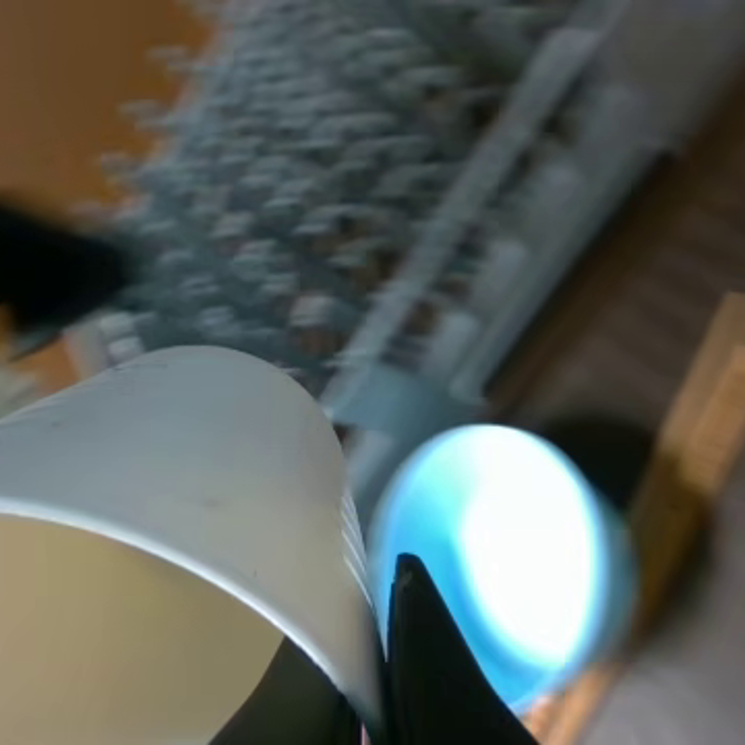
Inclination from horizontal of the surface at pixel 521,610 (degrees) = 2
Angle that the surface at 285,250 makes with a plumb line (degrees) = 89
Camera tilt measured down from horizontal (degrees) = 45
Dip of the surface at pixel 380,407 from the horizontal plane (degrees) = 86
